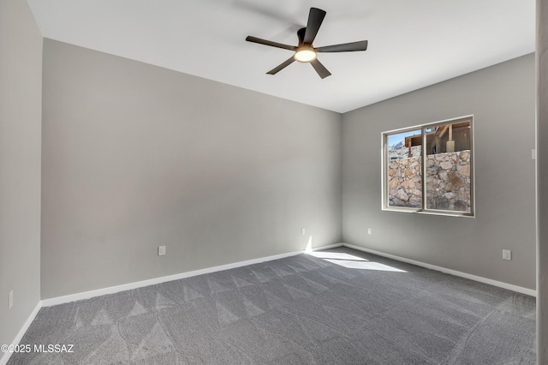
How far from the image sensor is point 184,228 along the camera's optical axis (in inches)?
129

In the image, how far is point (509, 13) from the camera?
7.08 feet

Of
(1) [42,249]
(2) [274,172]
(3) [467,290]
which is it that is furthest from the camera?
(2) [274,172]

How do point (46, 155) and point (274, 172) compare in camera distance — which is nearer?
point (46, 155)

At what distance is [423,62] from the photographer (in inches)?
118

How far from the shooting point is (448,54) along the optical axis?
2.83 m

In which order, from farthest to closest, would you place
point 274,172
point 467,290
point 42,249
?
point 274,172, point 467,290, point 42,249

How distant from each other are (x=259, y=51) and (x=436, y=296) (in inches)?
133

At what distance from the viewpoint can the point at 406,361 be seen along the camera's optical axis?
1.75 meters

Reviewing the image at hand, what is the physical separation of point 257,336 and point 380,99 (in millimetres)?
4095

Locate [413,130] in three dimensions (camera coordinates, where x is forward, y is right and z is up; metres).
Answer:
(4.09, 2.31, 0.85)

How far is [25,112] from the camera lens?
6.72 feet

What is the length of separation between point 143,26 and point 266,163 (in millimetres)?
2373

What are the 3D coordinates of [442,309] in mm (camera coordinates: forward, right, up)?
(2475, 1680, -1270)

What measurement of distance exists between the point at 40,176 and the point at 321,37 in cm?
313

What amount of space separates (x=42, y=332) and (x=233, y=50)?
3.18m

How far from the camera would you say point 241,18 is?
2277 mm

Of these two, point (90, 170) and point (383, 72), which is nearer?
point (90, 170)

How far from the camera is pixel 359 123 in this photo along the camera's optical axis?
15.8ft

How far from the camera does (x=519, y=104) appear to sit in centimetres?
290

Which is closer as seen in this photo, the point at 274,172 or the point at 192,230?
the point at 192,230

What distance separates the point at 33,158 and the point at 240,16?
7.48 feet

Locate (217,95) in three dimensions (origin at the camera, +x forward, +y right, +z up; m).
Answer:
(3.59, -0.83, 1.26)
